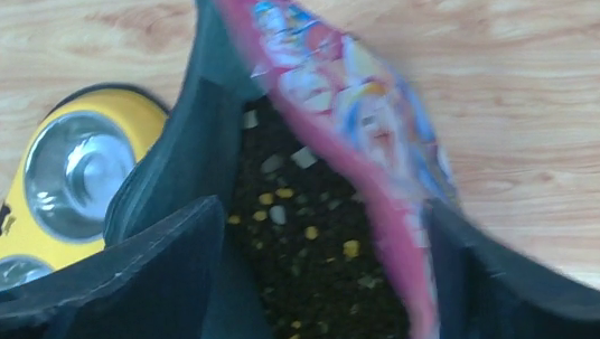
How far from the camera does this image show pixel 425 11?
46.8 cm

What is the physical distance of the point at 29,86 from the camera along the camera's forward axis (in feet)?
1.991

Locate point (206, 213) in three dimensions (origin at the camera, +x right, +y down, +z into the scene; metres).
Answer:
(-0.025, 0.012, 0.135)

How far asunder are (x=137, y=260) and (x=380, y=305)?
274 millimetres

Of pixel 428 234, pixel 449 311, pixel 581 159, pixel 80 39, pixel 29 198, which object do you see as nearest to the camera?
pixel 449 311

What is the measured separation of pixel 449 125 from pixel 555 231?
0.138 meters

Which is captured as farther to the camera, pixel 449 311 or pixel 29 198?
pixel 29 198

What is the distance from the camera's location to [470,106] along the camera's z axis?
45.3cm

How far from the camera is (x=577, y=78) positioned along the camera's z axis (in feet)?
1.396

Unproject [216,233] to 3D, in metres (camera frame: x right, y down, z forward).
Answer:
(-0.024, 0.019, 0.144)

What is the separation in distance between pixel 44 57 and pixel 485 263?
0.638 metres

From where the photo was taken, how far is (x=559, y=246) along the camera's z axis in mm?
427

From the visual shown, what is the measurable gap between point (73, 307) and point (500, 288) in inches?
2.56

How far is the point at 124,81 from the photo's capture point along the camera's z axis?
56.7cm

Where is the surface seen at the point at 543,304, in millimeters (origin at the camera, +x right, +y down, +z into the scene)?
(33, 18, 62)

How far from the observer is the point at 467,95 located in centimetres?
45.4

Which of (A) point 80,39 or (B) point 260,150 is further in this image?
(A) point 80,39

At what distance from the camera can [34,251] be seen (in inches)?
21.27

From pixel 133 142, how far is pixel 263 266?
22.3cm

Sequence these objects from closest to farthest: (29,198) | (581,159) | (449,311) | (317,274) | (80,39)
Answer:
(449,311) → (317,274) → (581,159) → (29,198) → (80,39)

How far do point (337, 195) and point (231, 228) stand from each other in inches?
3.66

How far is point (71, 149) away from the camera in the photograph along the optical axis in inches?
22.09

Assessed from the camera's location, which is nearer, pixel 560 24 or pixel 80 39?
pixel 560 24
